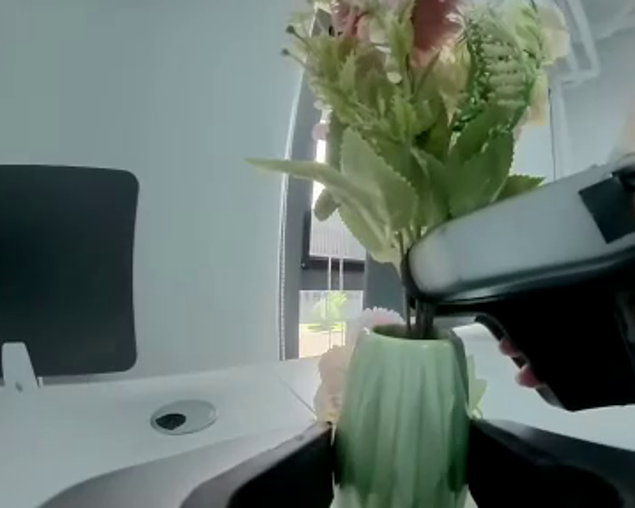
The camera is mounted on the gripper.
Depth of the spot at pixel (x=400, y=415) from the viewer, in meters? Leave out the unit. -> 0.075
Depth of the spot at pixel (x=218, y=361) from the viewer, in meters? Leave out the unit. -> 0.509
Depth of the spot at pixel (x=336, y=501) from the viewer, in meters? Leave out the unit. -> 0.086
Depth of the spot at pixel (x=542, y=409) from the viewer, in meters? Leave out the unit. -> 0.193
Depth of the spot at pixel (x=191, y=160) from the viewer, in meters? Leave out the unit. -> 0.512
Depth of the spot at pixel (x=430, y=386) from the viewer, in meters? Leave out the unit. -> 0.075
